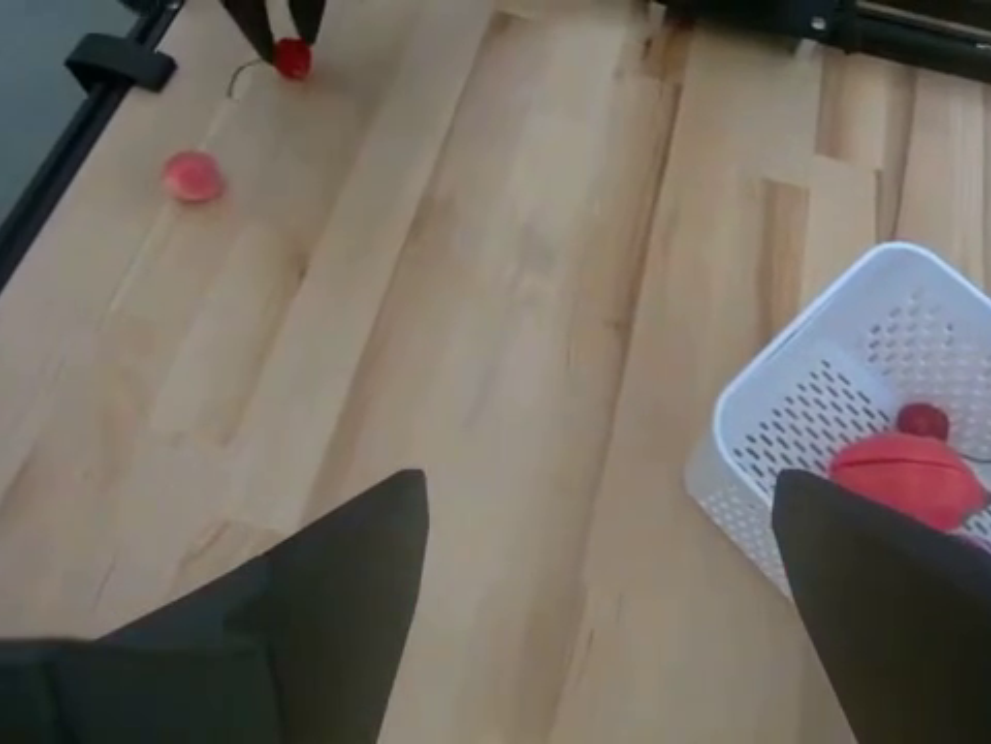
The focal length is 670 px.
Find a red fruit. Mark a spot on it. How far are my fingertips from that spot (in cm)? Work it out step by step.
Where the fingertips would meet: at (612, 491), depth: about 10.9 cm
Red fruit: at (921, 420), depth: about 34.5 cm
Forward = object depth - fingertip depth = 34.5 - 10.9 = 23.6 cm
Right of the fingertips: about 18.4 cm
Down from the fingertips: about 0.4 cm
Total distance = sqrt(forward^2 + right^2 + down^2) = sqrt(23.6^2 + 18.4^2 + 0.4^2) = 29.9 cm
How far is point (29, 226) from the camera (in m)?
0.370
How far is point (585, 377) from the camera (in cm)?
36.1
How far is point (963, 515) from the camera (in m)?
0.304
